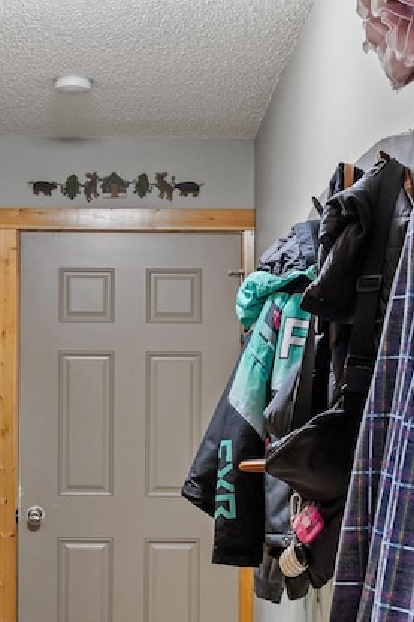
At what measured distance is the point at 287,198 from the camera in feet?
11.8

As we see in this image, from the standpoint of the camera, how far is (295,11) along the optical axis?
3235 mm

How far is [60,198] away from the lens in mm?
4595

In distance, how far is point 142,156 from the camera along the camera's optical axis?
463 cm

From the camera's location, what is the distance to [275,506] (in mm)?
2525

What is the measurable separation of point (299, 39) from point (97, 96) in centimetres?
90

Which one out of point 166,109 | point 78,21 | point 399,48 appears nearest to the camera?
point 399,48

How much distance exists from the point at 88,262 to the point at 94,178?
1.10 ft

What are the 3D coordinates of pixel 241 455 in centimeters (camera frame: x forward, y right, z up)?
(266, 8, -34)

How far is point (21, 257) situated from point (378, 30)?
293cm

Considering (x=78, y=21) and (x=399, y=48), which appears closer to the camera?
(x=399, y=48)

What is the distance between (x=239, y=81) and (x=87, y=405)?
57.2 inches

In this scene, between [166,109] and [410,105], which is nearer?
[410,105]

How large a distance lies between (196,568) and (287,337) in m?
2.31

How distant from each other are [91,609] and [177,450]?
0.72 metres

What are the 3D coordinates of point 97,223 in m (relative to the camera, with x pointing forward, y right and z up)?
(4.58, -0.44, 0.35)

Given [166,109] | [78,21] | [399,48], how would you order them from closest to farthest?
[399,48], [78,21], [166,109]

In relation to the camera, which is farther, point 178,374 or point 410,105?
point 178,374

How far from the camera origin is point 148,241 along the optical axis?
4.63 metres

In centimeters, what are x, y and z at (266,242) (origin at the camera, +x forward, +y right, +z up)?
(422, 22, 25)

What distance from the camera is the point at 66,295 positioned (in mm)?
4594

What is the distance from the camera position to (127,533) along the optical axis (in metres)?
4.51

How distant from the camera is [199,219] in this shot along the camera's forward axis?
15.1 feet
